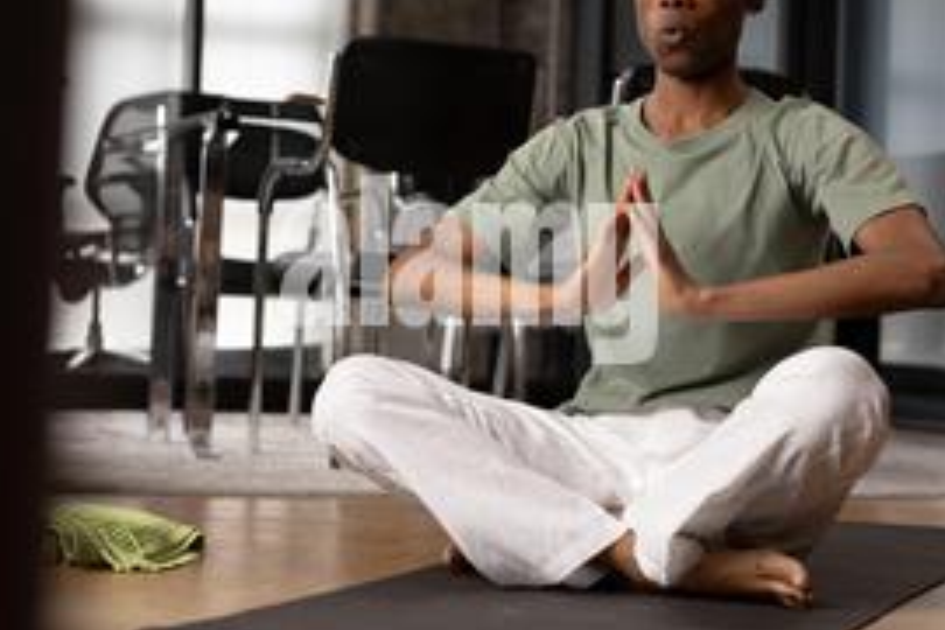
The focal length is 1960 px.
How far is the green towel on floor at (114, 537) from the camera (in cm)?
239.6
